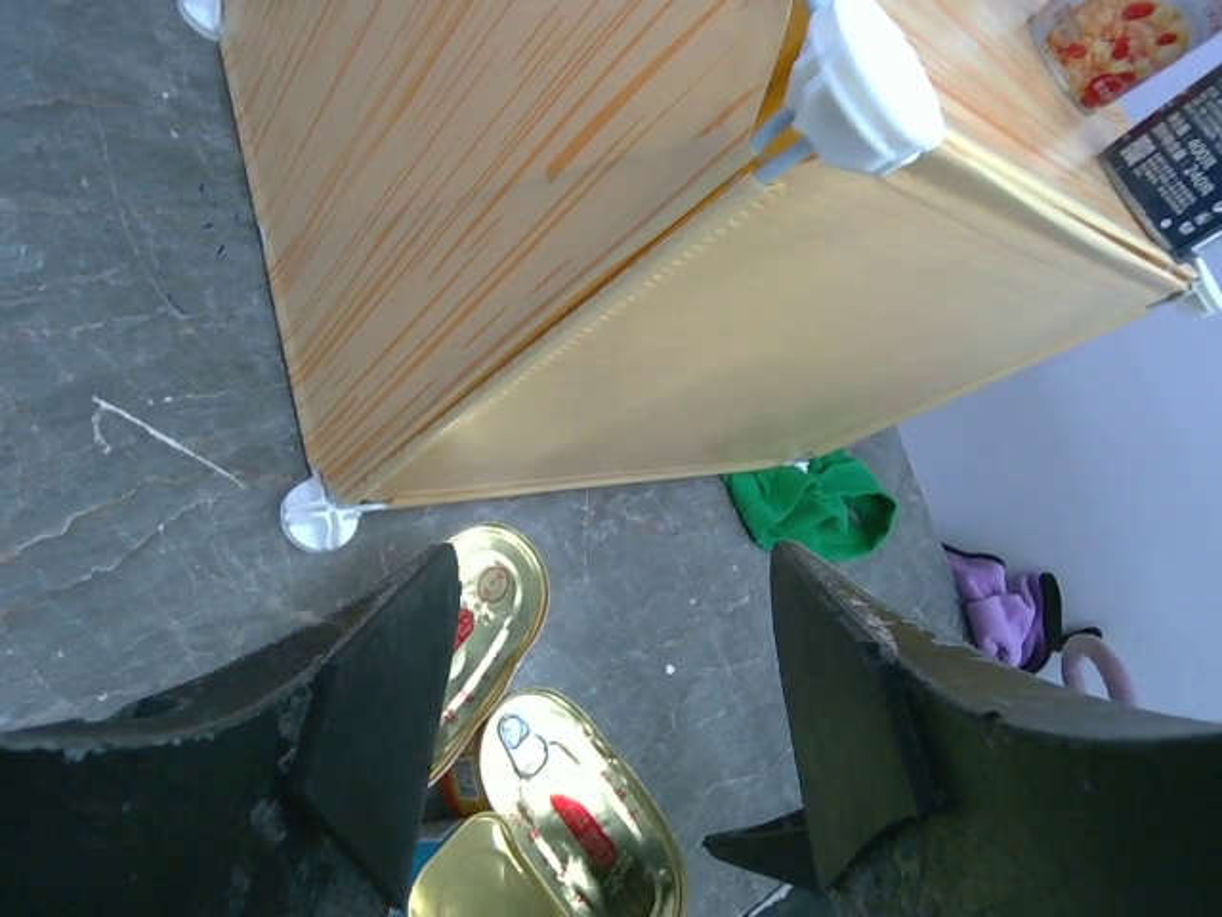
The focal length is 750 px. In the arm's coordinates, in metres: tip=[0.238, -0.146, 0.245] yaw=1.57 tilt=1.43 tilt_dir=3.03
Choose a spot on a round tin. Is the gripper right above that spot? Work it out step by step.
Round tin: pixel (503, 572)
Where the gripper would land: (247, 720)
Gap right in the image ≈ 0.093 m
Gap up in the image ≈ 0.076 m
Image right, in the arm's axes = (cos(yaw), sin(yaw)) = (cos(1.57), sin(1.57)) = (0.001, 1.000)
Image up, in the arm's axes = (-sin(yaw), cos(yaw)) = (-1.000, 0.001)
Move = gap right × image right + gap up × image up = 0.093 × (0.001, 1.000) + 0.076 × (-1.000, 0.001) = (-0.076, 0.093) m
Goal = tip + move = (0.238, -0.146) + (-0.076, 0.093) = (0.162, -0.053) m
Length of the move = √((-0.076)² + 0.093²) = 0.120 m
Lined up (within 0.02 m)? 0.120 ≥ 0.02, so no
